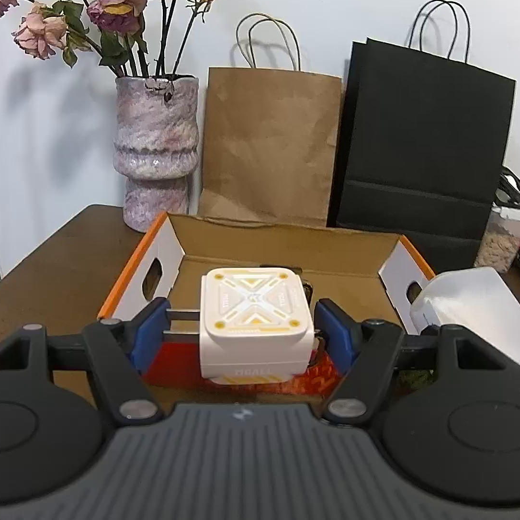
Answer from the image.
Input: For my lab report, what is the width of the white cube located at <256, 319>? Use a full sentence.
Output: In reality, the white cube located at <256, 319> is 4.0 centimetres wide.
Input: The white cube located at <256, 319> is how far from the camera? Use a full sentence.
Output: The distance from the camera to the white cube located at <256, 319> is 12.3 centimetres.
Input: Tell me how far into the scene the cardboard box located at <285, 243> sits, measured from the camera. Use a full sentence.
Output: The camera's distance to the cardboard box located at <285, 243> comes out to 47.1 centimetres.
